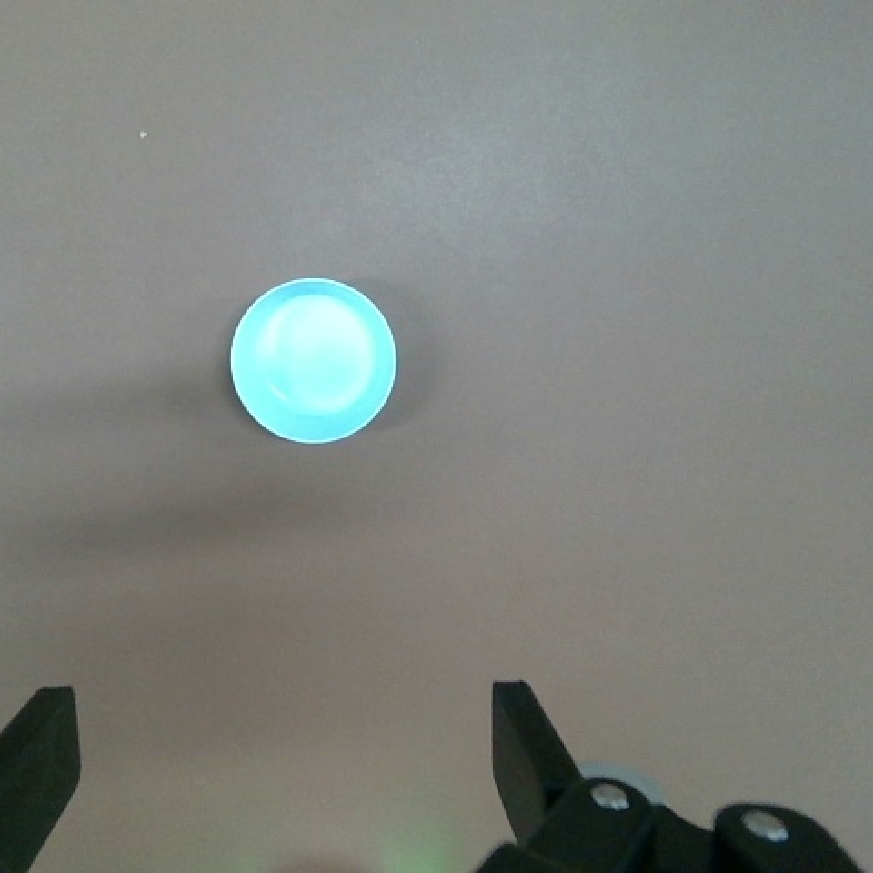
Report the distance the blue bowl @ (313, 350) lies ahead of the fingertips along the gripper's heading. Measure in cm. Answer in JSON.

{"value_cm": 39.8}

